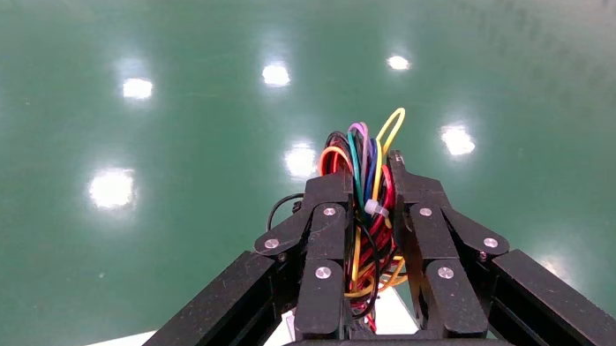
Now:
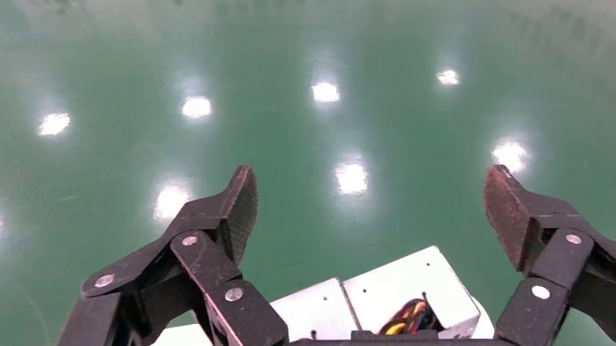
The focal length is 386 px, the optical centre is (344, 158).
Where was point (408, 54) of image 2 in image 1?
[357, 39]
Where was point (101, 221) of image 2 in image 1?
[19, 215]
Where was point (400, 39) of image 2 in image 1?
[350, 23]
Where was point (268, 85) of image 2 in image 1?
[211, 67]
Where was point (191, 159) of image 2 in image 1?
[125, 146]
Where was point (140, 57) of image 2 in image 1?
[67, 33]
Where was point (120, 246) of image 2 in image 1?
[42, 243]
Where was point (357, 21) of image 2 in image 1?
[307, 3]
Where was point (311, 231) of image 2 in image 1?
[254, 222]
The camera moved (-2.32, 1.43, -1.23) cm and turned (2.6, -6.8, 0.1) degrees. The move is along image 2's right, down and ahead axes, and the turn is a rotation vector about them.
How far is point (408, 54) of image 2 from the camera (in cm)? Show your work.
In image 1: (357, 39)
Lens distortion: small
Corrected for the turn = (357, 39) rotated by (-2.6, 6.8, -0.1) degrees = (403, 57)
Disparity in x = 403 - 408 = -5 px, too small to triangulate
Depth by eye ≈ 157.0 cm
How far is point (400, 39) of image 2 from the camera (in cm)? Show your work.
In image 1: (350, 23)
Lens distortion: small
Corrected for the turn = (350, 23) rotated by (-2.6, 6.8, -0.1) degrees = (395, 41)
Disparity in x = 395 - 400 = -5 px, too small to triangulate
Depth by eye ≈ 167.0 cm
